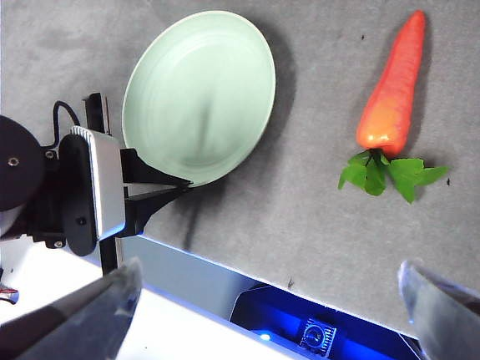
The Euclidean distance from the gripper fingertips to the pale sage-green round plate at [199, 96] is 35.1cm.
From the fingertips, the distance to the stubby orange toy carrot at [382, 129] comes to 21.0cm.
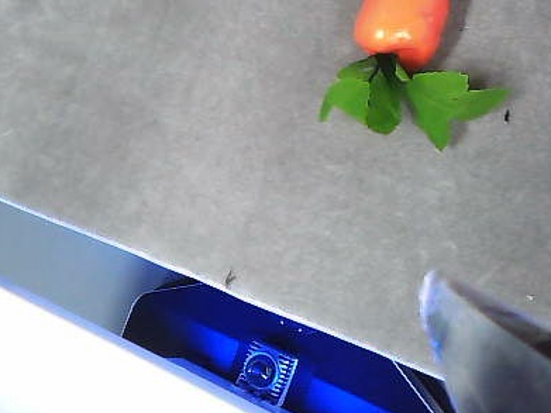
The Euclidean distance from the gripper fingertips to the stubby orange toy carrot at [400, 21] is 21.1cm.
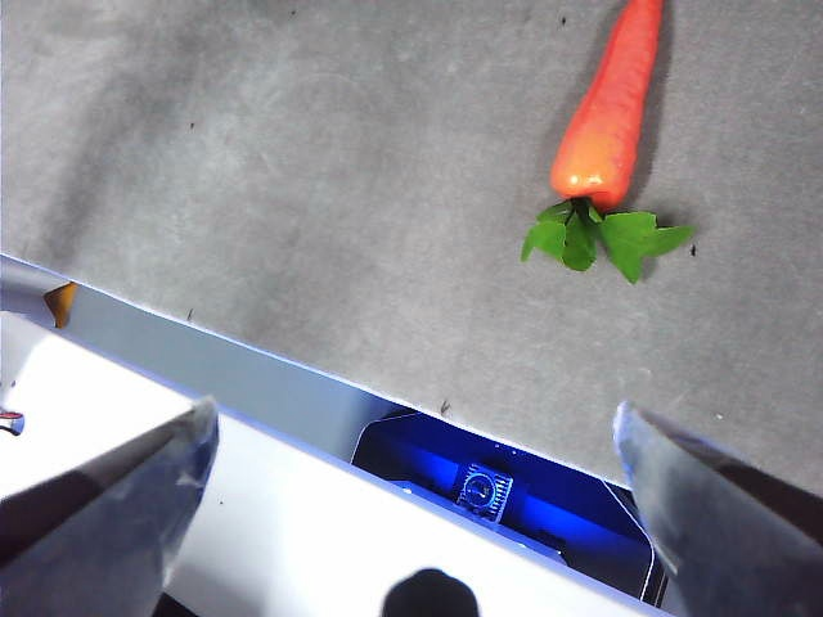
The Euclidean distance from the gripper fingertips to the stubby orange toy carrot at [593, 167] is 21.1cm.
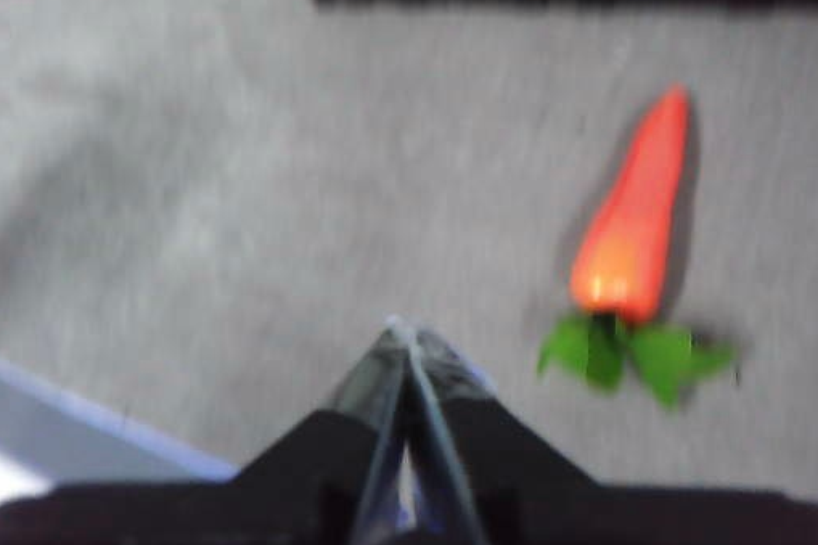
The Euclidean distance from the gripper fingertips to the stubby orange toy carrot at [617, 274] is 22.3cm.
